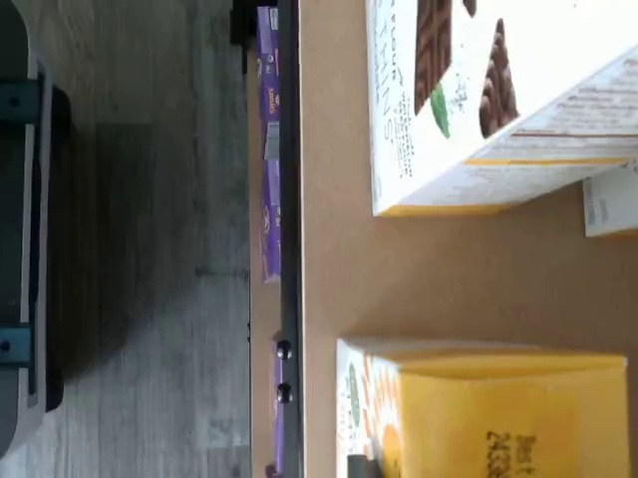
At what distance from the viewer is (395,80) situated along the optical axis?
0.20 m

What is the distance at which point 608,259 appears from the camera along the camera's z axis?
0.26 metres

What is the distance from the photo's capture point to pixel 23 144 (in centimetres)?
61.0

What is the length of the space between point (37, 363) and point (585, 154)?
2.031ft

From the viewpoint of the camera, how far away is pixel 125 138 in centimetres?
94.3

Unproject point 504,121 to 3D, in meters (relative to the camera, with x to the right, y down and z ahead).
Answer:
(0.037, -0.027, 0.127)

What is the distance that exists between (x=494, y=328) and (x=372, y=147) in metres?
0.09

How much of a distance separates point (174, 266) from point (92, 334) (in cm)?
15.5

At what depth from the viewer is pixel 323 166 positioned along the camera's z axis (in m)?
0.25

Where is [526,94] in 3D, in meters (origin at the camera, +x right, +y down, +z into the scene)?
(0.039, -0.030, 0.117)

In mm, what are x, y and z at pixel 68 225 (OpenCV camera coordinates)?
(-391, -37, 913)

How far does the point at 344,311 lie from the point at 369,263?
0.073 feet

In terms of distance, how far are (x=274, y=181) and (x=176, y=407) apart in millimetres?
415

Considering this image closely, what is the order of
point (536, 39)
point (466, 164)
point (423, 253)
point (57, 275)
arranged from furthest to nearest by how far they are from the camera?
1. point (57, 275)
2. point (423, 253)
3. point (466, 164)
4. point (536, 39)

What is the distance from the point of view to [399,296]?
0.25 metres

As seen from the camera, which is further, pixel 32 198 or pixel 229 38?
pixel 229 38

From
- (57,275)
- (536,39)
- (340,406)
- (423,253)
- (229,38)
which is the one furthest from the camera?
(229,38)

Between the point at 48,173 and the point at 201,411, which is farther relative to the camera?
the point at 201,411

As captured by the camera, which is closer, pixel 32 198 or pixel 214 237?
pixel 32 198

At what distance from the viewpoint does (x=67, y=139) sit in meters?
0.91

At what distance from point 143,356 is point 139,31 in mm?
513

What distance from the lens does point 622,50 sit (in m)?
0.09

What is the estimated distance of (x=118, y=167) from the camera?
0.94 m
